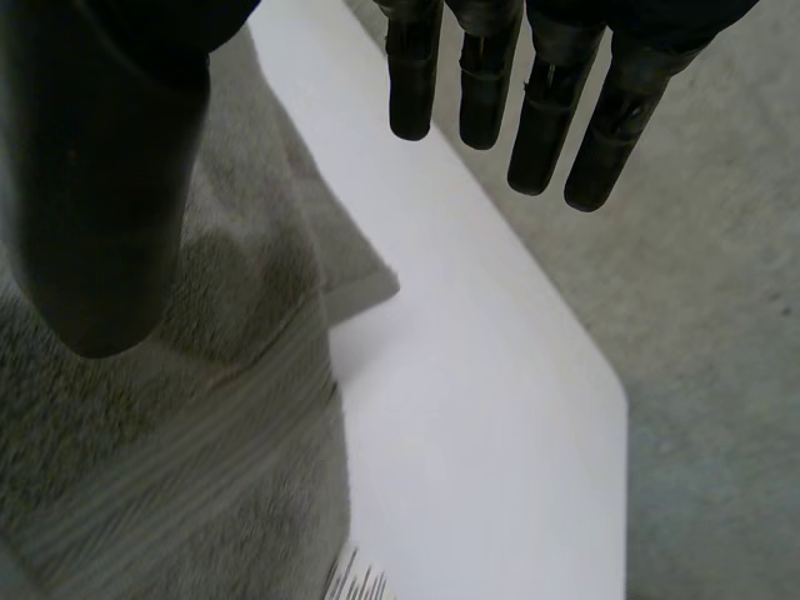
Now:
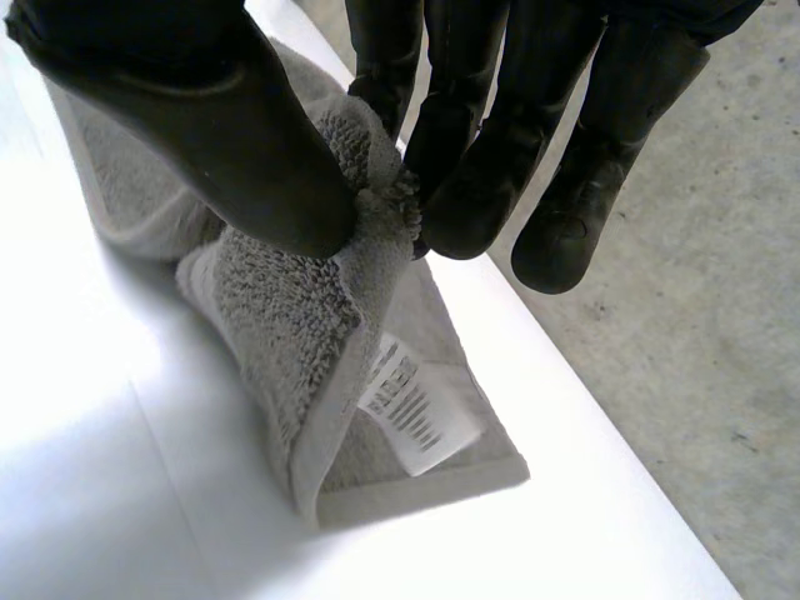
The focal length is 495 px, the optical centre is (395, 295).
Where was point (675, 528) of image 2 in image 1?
[541, 285]
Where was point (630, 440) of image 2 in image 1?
[509, 219]
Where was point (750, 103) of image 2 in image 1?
out of view
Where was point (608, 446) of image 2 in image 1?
[488, 221]
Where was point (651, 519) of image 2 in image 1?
[521, 276]
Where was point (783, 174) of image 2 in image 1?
out of view
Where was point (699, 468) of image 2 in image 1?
[564, 235]
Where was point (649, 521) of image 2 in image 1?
[519, 277]
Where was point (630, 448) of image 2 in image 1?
[509, 225]
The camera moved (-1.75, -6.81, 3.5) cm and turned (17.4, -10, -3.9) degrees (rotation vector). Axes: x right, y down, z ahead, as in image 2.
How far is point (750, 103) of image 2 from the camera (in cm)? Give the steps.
Match in image 1: out of view, so can't triangulate
Depth by eye ≈ 52.6 cm
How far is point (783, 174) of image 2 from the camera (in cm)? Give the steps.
Match in image 1: out of view, so can't triangulate
Depth by eye ≈ 51.3 cm
